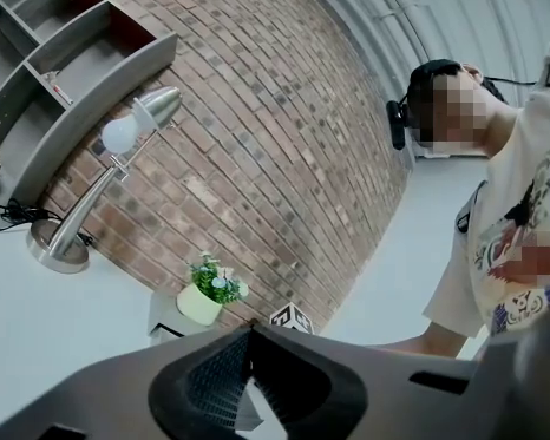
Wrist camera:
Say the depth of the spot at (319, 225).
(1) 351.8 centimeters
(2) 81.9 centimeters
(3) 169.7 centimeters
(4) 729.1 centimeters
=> (2)
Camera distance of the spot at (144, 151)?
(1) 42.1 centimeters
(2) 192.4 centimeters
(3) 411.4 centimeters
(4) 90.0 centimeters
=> (1)
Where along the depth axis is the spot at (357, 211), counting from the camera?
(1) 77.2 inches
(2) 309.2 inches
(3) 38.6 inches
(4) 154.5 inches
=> (3)
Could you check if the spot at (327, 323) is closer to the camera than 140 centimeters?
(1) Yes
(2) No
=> (1)
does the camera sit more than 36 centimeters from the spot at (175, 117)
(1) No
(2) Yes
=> (2)
